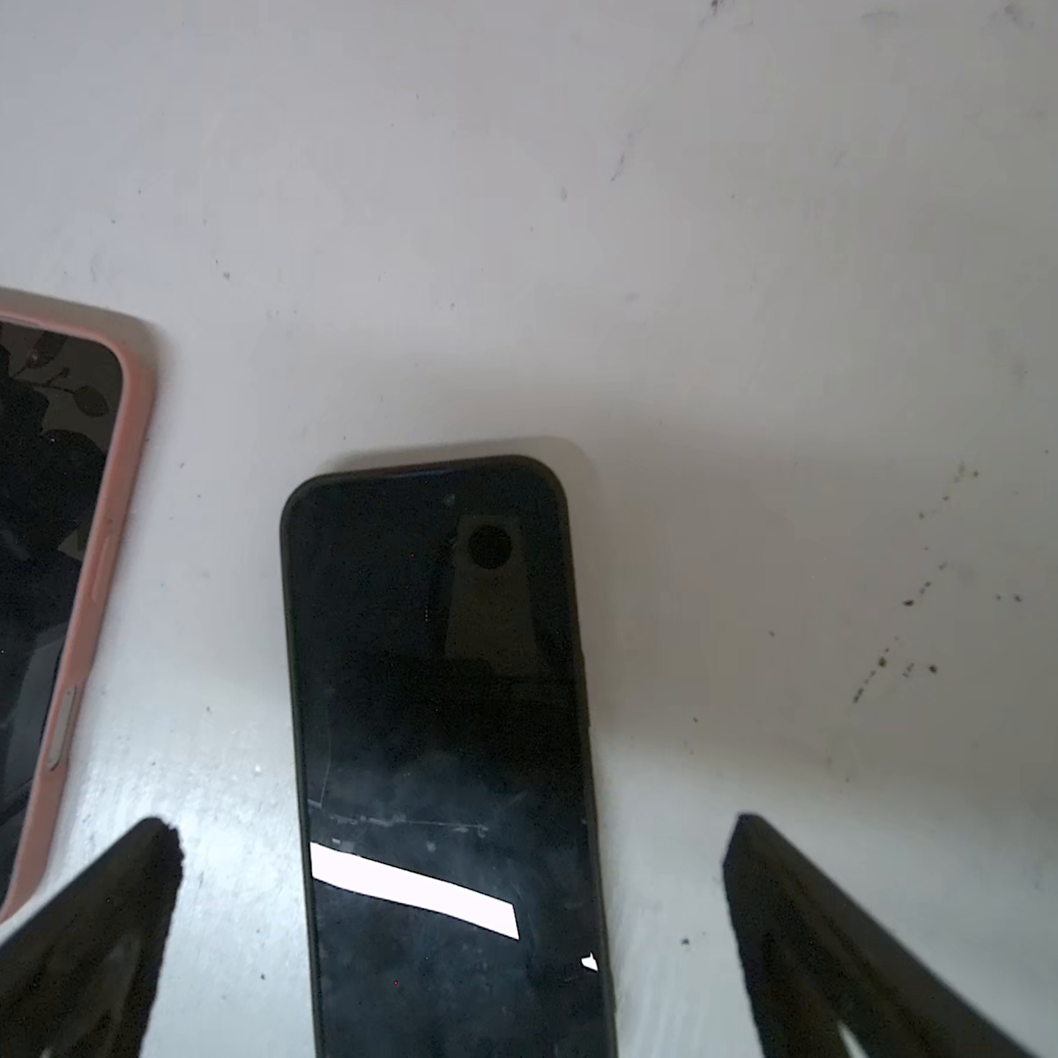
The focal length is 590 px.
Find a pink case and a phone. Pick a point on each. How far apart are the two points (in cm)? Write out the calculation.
Pink case: at (137, 376), depth ≈ 15.8 cm
Phone: at (459, 957), depth ≈ 15.0 cm
Gap across the image ≈ 16.4 cm
Depth gap = 15.8 − 15.0 = 0.8 cm
Total distance = √(gap across the image² + depth gap²) = √(16.4² + 0.8²) = 16.4 cm
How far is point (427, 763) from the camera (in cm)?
15.2
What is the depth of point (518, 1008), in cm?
14.9
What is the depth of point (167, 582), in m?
0.163
